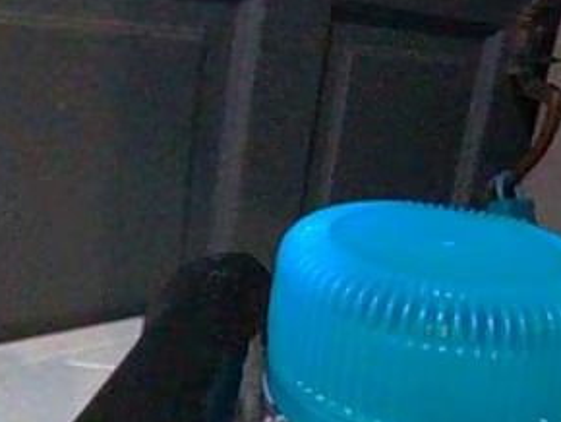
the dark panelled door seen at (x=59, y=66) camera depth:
48.0 centimeters
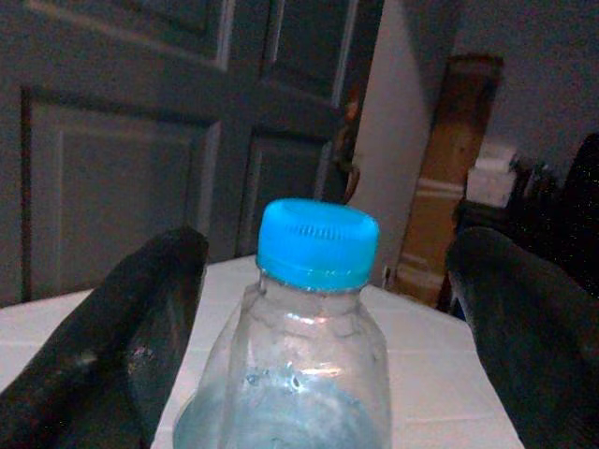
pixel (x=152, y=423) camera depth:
7.0 centimeters
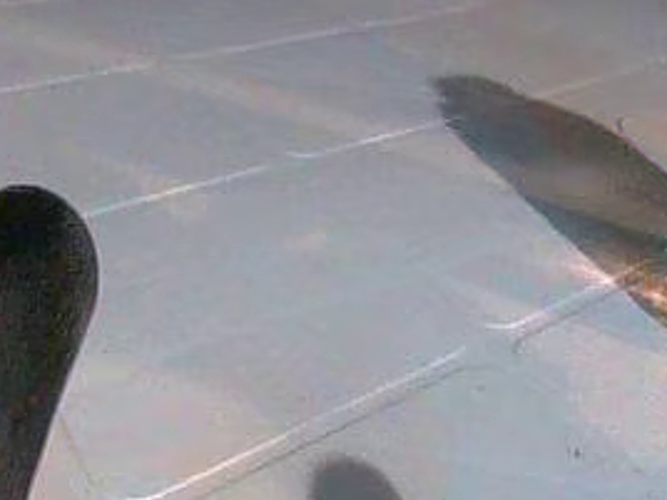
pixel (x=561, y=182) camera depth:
34.6 centimeters
